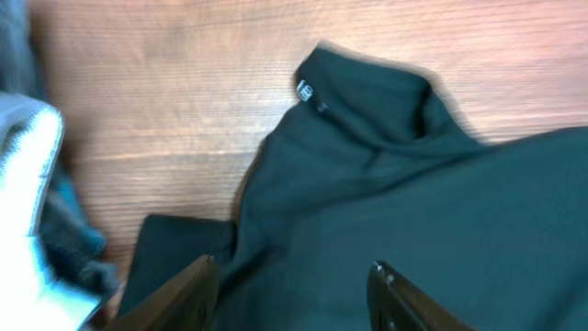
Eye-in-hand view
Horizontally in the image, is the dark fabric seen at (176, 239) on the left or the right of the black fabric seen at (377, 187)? left
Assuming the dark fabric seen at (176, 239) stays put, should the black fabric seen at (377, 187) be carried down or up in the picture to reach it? down
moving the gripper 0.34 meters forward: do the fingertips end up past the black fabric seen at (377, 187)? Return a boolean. true
